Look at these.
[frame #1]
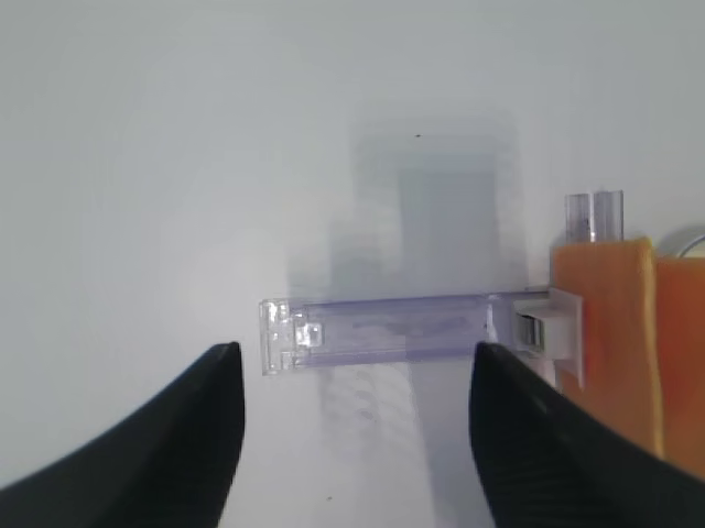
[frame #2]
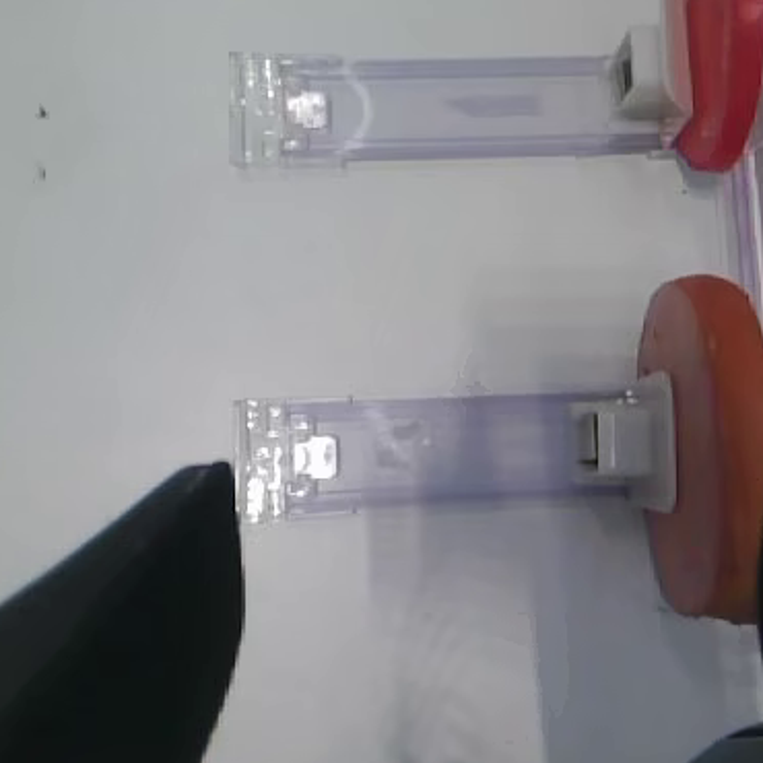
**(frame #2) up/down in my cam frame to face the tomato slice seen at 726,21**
up

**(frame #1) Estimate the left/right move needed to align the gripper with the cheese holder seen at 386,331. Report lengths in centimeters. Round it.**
right 2

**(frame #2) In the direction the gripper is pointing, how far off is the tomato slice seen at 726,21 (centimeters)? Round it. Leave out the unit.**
18

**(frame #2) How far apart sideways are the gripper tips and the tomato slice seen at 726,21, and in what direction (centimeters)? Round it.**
right 7

